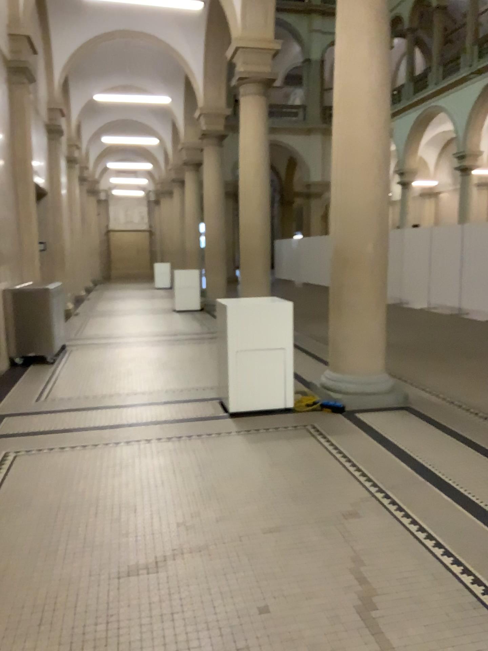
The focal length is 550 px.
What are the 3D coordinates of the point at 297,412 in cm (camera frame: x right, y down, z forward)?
(47, 79, 487)

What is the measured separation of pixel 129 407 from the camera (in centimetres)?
493

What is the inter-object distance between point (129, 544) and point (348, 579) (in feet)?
3.57

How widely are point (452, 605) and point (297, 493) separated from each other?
3.89ft

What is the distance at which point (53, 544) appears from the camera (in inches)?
109

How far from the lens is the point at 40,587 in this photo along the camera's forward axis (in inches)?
95.0

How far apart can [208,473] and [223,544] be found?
2.91 feet

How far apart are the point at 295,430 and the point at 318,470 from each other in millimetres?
798

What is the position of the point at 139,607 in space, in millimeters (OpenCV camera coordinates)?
(-437, 1181, 2271)

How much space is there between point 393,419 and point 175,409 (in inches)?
74.9

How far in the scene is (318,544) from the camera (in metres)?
2.72

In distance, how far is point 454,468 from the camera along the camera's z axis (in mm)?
3617

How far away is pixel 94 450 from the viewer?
4039 millimetres

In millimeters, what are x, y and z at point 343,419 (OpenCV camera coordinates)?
(833, 815, 4637)

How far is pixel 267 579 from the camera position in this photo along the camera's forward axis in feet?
8.00

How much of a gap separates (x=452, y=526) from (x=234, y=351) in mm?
2405

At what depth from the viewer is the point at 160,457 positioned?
3873 millimetres

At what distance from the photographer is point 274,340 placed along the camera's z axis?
4883 mm
